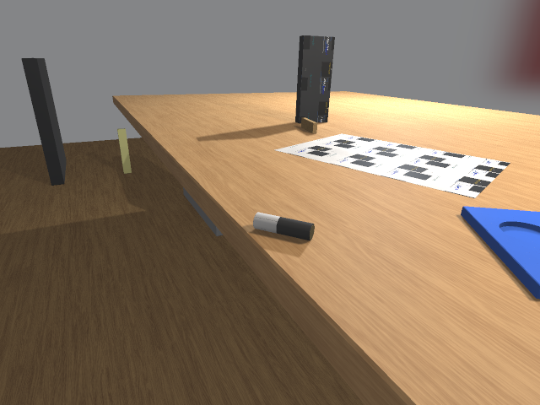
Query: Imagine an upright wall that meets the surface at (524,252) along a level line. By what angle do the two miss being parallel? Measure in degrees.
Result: 90
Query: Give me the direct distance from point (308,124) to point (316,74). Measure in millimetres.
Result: 146
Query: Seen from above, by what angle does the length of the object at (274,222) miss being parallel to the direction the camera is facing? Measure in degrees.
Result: 67
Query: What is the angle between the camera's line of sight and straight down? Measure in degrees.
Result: 68
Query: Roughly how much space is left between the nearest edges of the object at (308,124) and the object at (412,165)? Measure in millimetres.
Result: 36
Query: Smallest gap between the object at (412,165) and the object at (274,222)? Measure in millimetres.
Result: 198
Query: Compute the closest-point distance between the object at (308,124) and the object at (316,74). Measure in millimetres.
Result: 50
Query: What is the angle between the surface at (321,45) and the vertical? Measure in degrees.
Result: 0
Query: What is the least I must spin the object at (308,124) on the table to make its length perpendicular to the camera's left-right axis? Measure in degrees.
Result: 15
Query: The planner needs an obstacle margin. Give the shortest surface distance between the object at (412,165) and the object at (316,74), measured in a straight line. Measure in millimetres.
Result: 135
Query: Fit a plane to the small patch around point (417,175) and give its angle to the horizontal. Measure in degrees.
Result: 0
